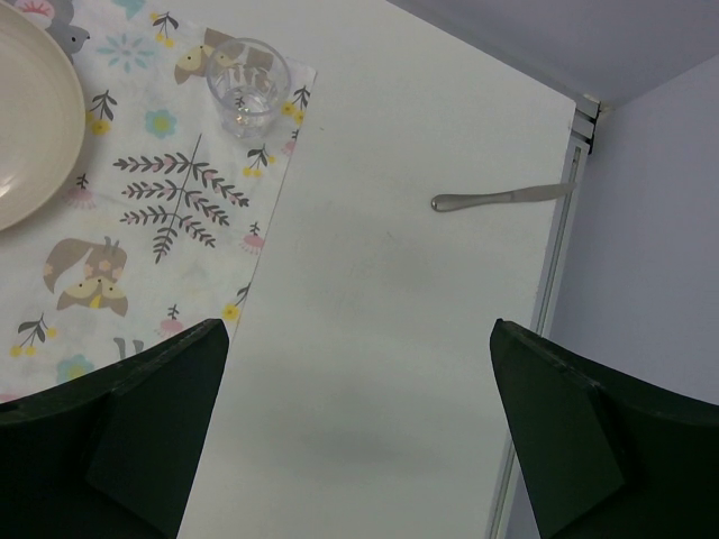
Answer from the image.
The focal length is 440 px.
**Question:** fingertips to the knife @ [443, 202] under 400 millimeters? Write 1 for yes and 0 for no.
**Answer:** 1

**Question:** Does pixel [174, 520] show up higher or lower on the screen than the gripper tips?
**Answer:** lower

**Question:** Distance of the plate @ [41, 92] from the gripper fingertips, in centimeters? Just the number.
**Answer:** 36.4

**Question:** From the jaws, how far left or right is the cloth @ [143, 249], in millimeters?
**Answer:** left 177

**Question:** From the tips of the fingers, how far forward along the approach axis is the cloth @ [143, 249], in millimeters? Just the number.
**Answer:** 167

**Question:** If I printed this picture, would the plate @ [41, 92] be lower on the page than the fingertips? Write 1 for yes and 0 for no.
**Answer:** 0

